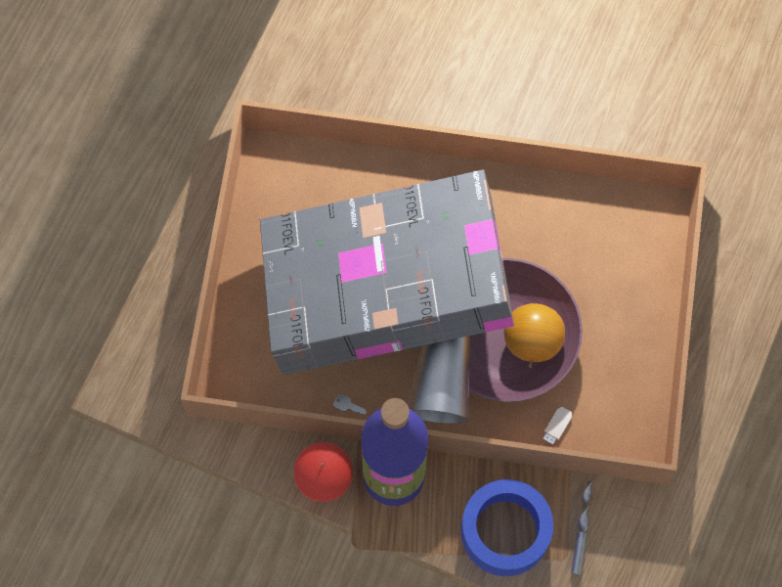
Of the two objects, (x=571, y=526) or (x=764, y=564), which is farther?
(x=764, y=564)

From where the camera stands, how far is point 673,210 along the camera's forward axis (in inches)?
93.24

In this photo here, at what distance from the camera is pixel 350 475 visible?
221.1cm

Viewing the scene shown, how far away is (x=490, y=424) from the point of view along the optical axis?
7.467 feet

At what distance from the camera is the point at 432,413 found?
2.236 meters

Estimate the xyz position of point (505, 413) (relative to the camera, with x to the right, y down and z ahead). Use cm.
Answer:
(14.3, 14.9, 228.0)

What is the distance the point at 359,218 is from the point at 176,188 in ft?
3.261

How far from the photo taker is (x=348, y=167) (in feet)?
7.829

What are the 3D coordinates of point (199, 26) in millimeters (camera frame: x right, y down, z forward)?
(-342, -476, 3278)

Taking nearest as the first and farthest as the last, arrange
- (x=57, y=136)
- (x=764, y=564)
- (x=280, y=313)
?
(x=280, y=313), (x=764, y=564), (x=57, y=136)

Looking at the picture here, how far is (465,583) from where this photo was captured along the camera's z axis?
2228mm

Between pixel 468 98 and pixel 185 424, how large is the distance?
1.871 feet

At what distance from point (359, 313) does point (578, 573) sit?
41.1 cm

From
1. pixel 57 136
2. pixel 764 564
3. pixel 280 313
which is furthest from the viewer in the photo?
pixel 57 136

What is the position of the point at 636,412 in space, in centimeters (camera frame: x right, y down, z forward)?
(30.6, 14.8, 228.1)

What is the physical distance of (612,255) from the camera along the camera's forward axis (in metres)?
2.348

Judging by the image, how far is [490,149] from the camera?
2.353 meters

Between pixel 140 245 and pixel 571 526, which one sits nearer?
pixel 571 526

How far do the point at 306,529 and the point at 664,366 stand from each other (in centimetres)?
88.6

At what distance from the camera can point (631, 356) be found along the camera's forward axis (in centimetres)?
230.5

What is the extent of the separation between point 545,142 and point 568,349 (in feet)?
0.871

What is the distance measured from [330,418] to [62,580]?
93.6 cm
